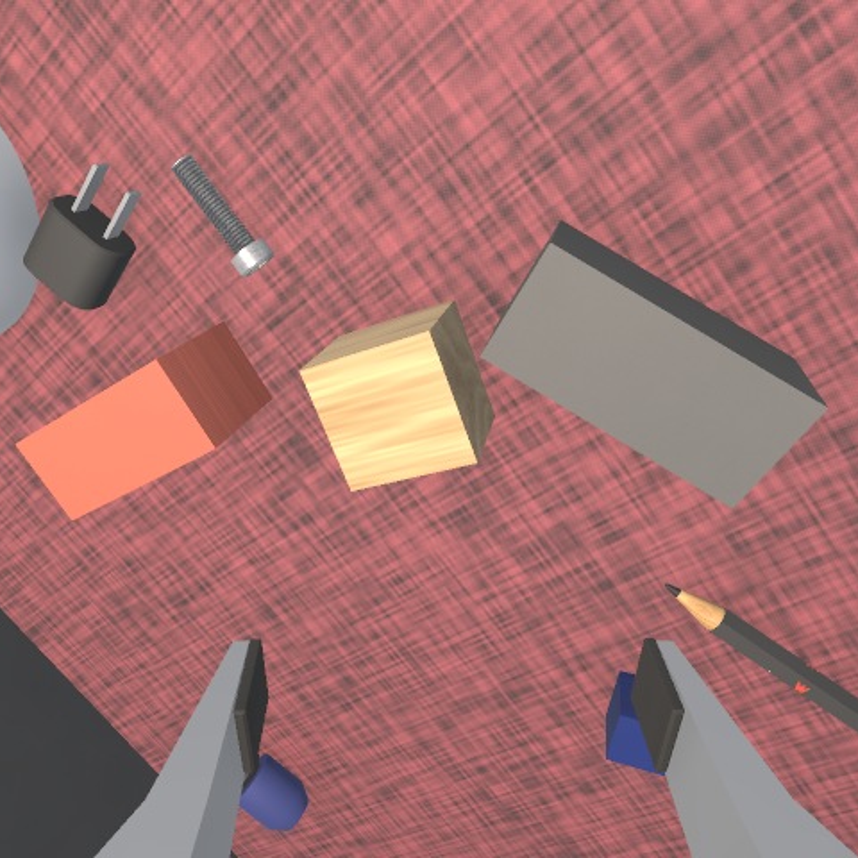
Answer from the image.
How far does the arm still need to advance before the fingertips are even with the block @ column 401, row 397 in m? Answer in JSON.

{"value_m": 0.086}

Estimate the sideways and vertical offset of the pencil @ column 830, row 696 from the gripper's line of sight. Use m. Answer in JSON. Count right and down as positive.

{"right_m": 0.127, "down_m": 0.086}

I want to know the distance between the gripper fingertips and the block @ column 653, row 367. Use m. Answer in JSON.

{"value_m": 0.090}

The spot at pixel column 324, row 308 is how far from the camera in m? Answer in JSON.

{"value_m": 0.231}

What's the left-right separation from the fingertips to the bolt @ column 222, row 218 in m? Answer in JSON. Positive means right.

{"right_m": -0.062}

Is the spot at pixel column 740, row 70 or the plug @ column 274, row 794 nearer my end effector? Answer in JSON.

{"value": "spot at pixel column 740, row 70"}

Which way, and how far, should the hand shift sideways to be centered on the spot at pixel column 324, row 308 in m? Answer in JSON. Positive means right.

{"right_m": -0.033}

